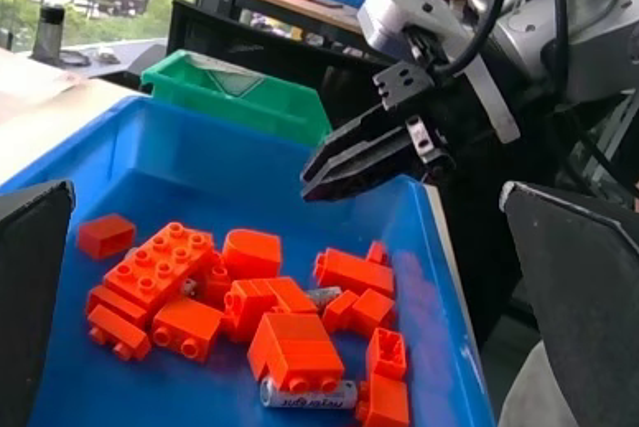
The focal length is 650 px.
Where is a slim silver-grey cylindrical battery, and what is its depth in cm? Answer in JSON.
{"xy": [345, 396], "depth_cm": 28.6}
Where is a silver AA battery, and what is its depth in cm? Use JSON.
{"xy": [320, 294], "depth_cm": 34.8}
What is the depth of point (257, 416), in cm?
27.9
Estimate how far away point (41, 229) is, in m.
0.088
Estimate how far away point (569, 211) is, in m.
0.085
